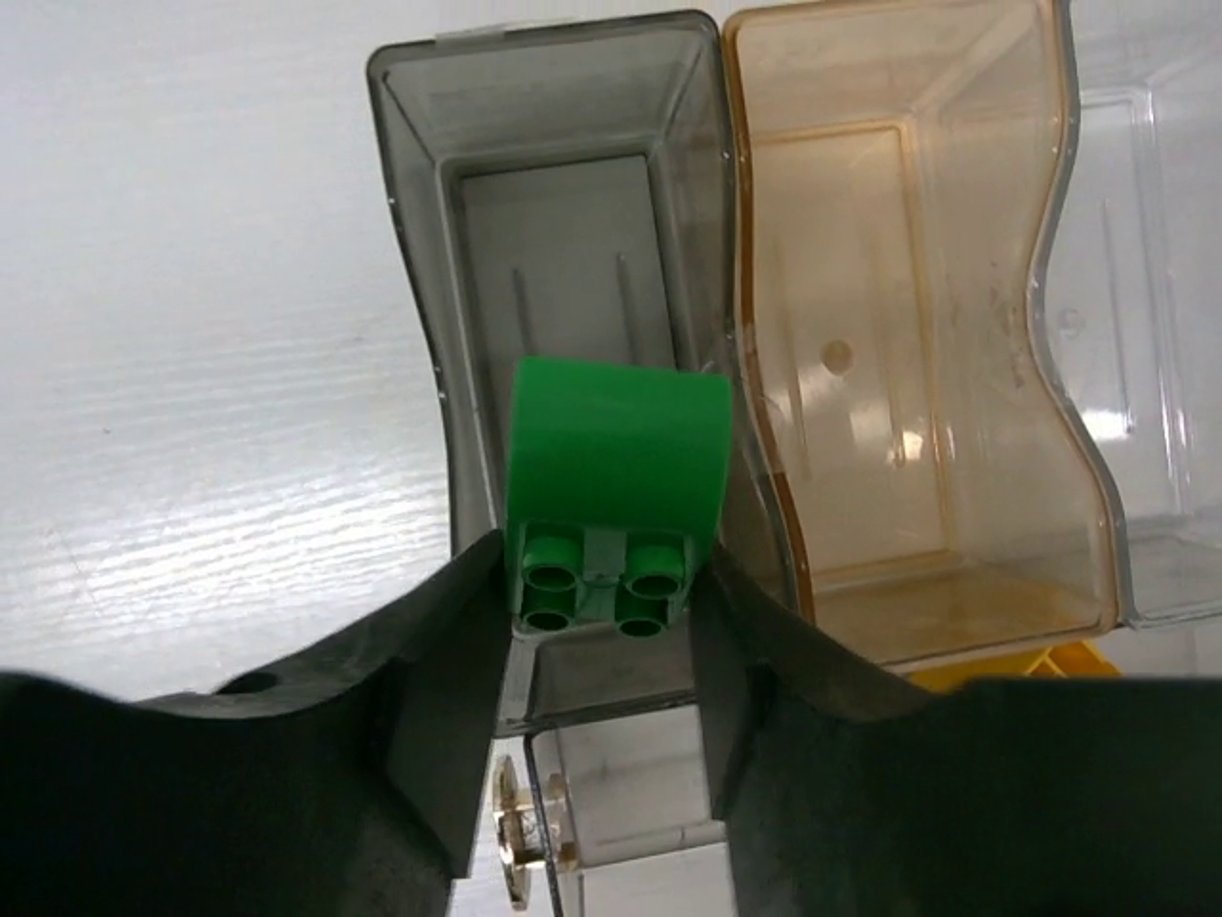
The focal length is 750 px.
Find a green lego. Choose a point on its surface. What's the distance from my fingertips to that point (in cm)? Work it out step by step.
Where the fingertips would meet: at (598, 549), depth ≈ 14.9 cm
Green lego: at (617, 472), depth ≈ 11.8 cm
Forward = object depth - fingertip depth = 11.8 - 14.9 = -3.1 cm
Right of the fingertips ≈ 0.4 cm
Down from the fingertips ≈ -1.6 cm
Straight-line distance = √(forward² + right² + down²) = √((-3.1)² + 0.4² + (-1.6)²) = 3.5 cm
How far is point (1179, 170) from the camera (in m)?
0.249
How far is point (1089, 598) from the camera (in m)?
0.192
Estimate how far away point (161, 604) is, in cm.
22.9
